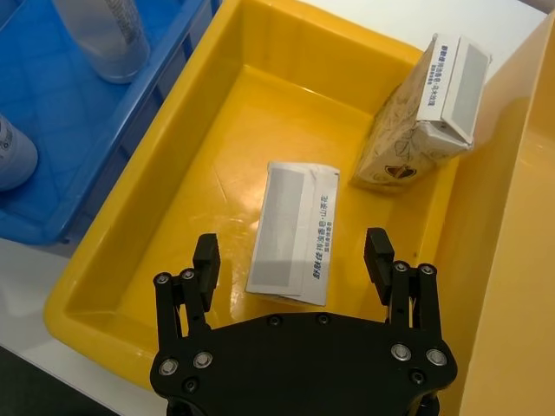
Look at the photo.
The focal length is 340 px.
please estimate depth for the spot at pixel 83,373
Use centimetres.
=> 22 centimetres.
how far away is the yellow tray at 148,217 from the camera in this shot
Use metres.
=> 0.22 metres.
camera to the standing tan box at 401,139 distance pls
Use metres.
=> 0.19 metres.
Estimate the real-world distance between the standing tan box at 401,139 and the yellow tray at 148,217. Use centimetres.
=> 16 centimetres.
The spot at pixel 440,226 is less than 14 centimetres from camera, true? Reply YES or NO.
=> NO.
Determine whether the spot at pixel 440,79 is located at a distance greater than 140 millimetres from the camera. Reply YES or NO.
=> YES.
